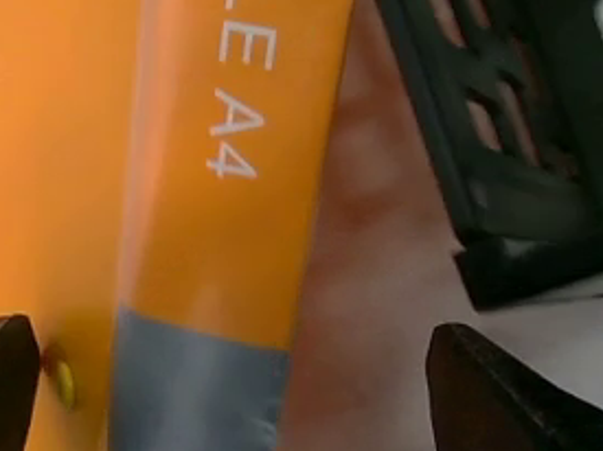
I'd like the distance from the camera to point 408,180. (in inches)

7.0 in

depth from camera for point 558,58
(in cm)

16.3 cm

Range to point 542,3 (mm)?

165 mm

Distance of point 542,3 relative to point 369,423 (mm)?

90 mm

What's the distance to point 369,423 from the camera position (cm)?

18.0 cm

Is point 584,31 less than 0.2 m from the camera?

Yes

